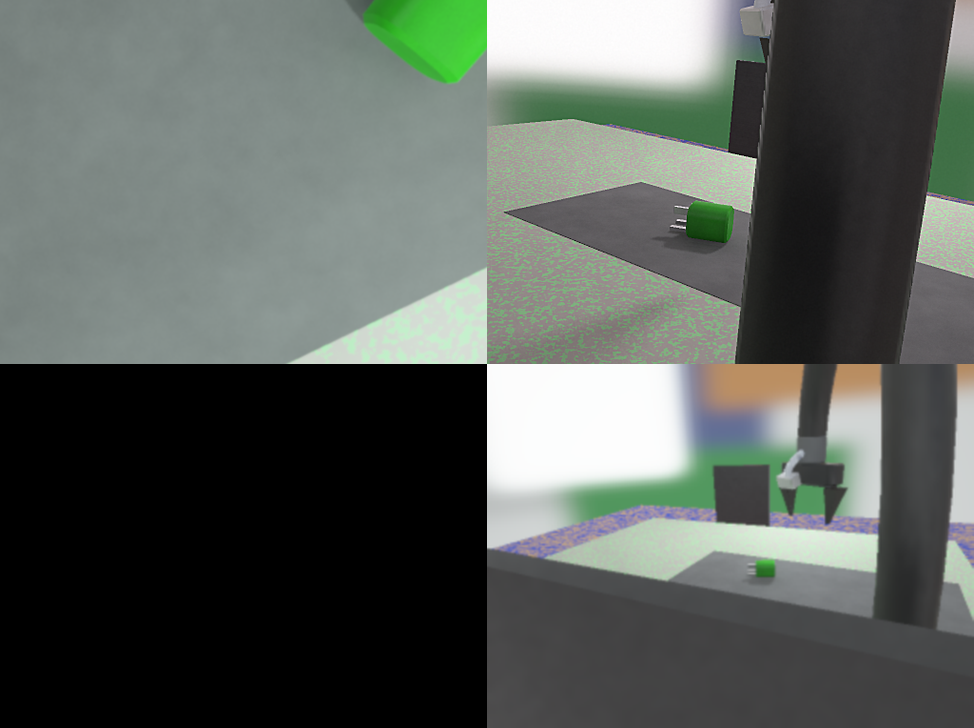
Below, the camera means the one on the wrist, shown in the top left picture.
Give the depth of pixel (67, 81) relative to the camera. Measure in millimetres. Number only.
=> 213
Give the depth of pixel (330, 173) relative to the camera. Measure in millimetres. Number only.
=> 228
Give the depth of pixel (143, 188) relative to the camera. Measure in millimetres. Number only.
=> 227
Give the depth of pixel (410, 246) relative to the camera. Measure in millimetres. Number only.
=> 240
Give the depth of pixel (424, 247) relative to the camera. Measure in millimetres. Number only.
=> 240
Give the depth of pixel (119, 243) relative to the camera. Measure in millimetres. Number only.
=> 234
